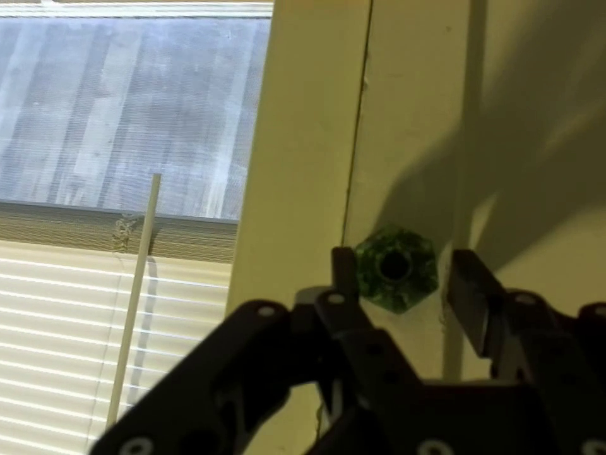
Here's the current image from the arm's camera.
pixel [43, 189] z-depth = 25.4 in
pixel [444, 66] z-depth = 7.4 in
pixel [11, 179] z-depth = 26.1 in
